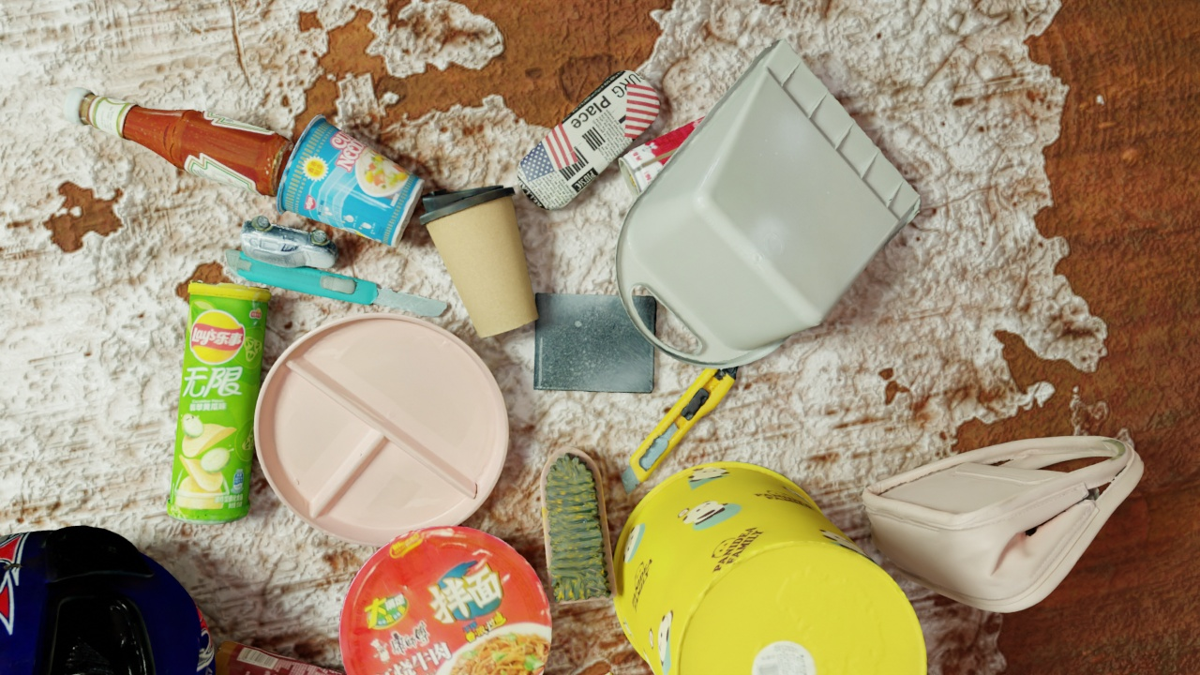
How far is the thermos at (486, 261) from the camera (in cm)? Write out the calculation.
Opposite edges: (464, 190), (492, 336)
True span parallel to the image plane ≈ 14.0 cm
Apparent span = √((492 − 464)² + (336 − 190)²) = 149 px
Focal length ≈ 860 px
Depth = focal length × true span / apparent span = 860 × 14.0 / 149 = 80.8 cm
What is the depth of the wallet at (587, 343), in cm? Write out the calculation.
Opposite edges: (534, 348), (654, 348)
True span parallel to the image plane ≈ 11.8 cm
Apparent span = 654 − 534 = 120 px
Depth = focal length × true span / apparent span = 860 × 11.8 / 120 = 84.6 cm
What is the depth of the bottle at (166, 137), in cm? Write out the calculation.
Opposite edges: (65, 103), (283, 167)
True span parallel to the image plane ≈ 21.3 cm
Apparent span = √((283 − 65)² + (167 − 103)²) = 227 px
Depth = focal length × true span / apparent span = 860 × 21.3 / 227 = 80.7 cm
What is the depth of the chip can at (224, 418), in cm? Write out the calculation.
Opposite edges: (229, 283), (206, 524)
True span parallel to the image plane ≈ 22.4 cm
Apparent span = √((229 − 206)² + (524 − 283)²) = 242 px
Depth = focal length × true span / apparent span = 860 × 22.4 / 242 = 79.6 cm
